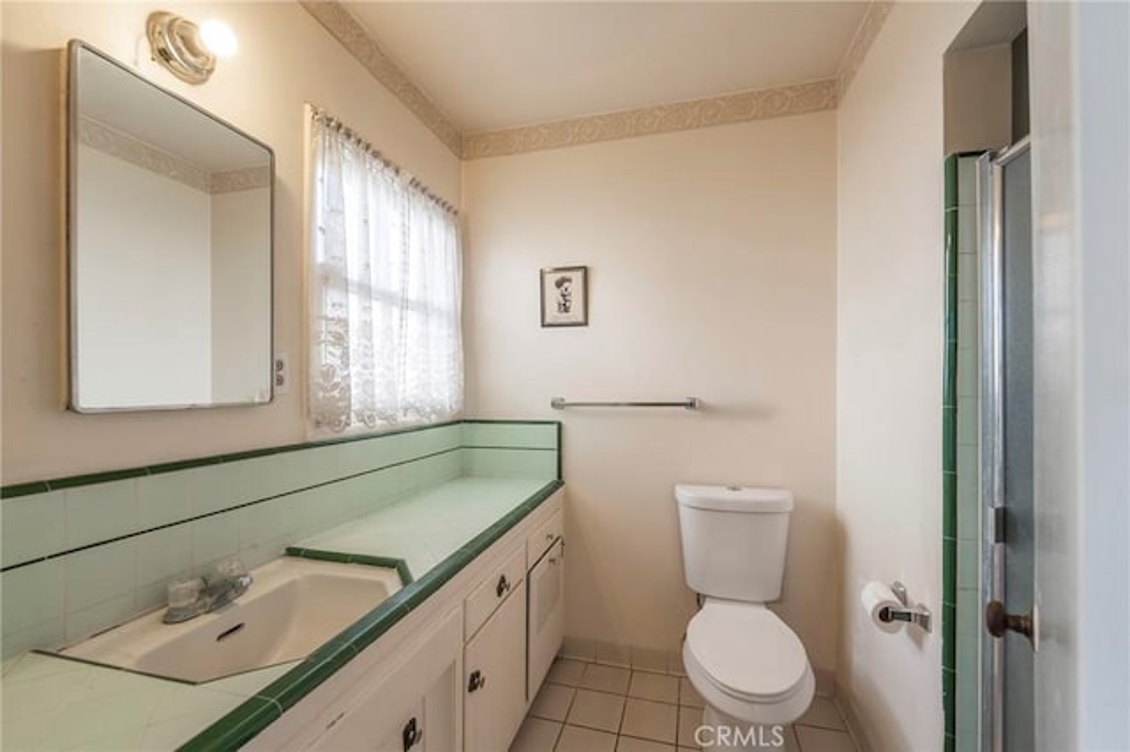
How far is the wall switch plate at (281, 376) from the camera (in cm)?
122.7
